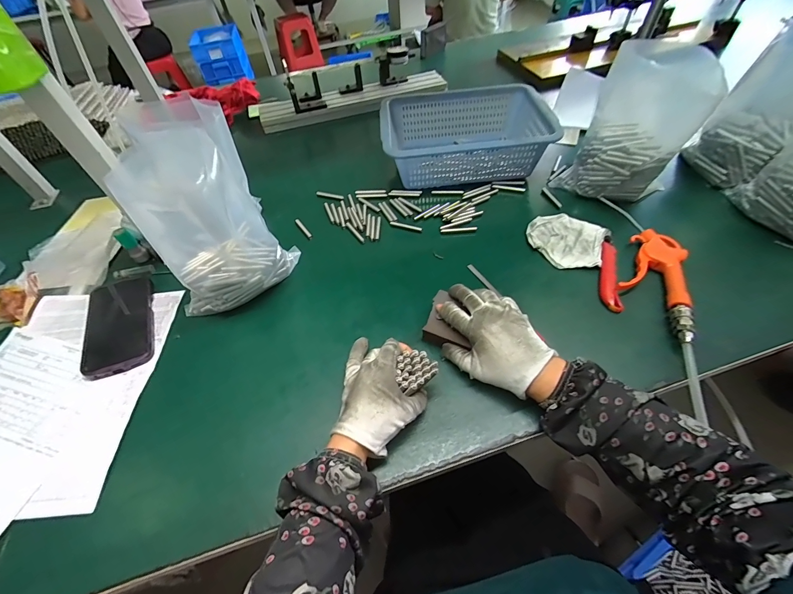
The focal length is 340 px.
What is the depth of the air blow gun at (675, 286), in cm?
44.5
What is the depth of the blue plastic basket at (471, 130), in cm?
65.1
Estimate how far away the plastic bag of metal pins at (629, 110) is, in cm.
51.0
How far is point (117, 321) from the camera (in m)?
0.463
